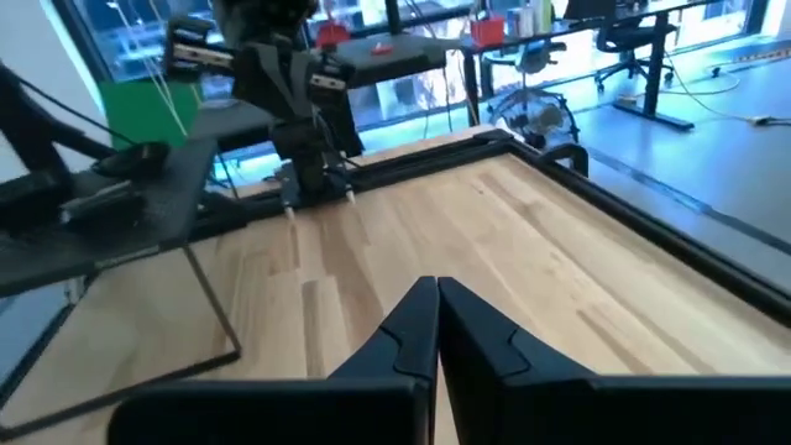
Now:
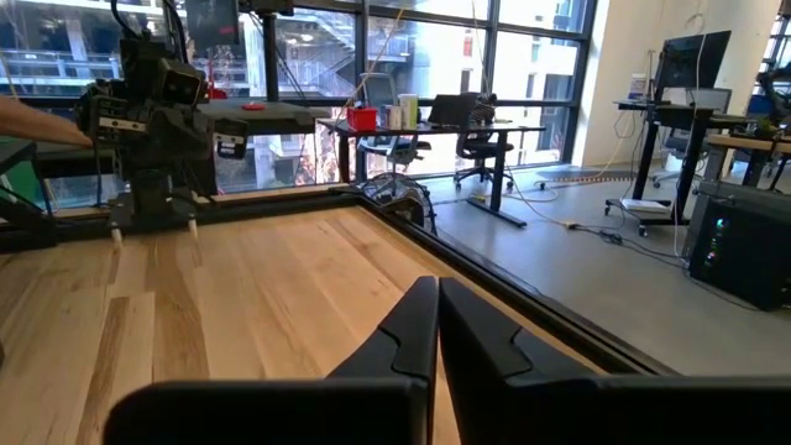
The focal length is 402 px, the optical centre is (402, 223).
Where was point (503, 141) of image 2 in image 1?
[663, 24]
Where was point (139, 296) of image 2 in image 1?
[323, 280]
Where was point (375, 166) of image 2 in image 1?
[499, 75]
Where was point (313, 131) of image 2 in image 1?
[444, 65]
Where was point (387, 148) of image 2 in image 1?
[516, 58]
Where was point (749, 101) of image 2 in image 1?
out of view
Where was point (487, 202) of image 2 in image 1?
[639, 103]
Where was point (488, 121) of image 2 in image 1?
[643, 3]
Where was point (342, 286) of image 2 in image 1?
[513, 263]
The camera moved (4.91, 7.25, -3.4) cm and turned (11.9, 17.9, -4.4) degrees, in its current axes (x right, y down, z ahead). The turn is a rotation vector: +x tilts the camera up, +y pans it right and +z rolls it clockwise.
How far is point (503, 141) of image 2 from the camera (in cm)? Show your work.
Match in image 1: (663, 24)
Lens distortion: small
Without the rotation = (663, 24) rotated by (-11.9, -17.9, 4.4) degrees = (508, 150)
Shift in y = 150 - 141 = 9 px, too small to triangulate
Depth ≈ 346.1 cm
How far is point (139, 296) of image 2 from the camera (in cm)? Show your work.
Match in image 1: (323, 280)
Lens distortion: small
Without the rotation = (323, 280) rotated by (-11.9, -17.9, 4.4) degrees = (161, 370)
Shift in y = 370 - 296 = 74 px
Pixels from centre = 370 - 223 = 147 px
Depth = (focal length * move down - pixels from centre * move ahead) / shift = (402 * 7.25 - 147 * (-3.4)) / 74 = (2914.5 - (-499.8)) / 74 = 3414.3 / 74 = 46.1 cm
